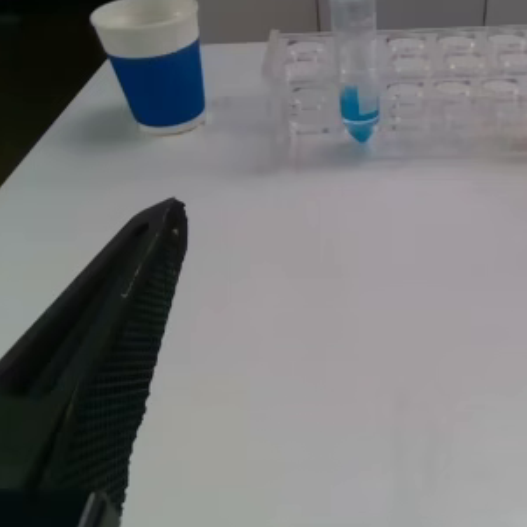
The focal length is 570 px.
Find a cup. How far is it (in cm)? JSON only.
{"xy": [158, 44], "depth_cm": 40.9}
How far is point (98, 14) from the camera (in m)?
0.42
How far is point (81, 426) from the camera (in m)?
0.07
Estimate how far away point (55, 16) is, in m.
2.84
